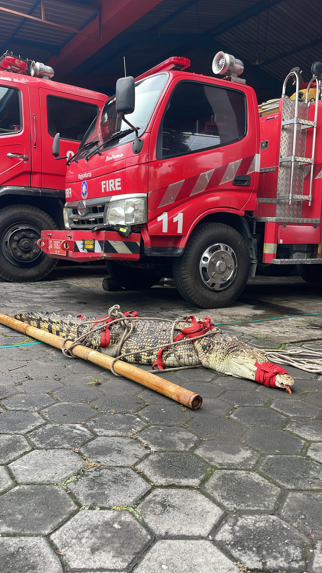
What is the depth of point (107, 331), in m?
3.203
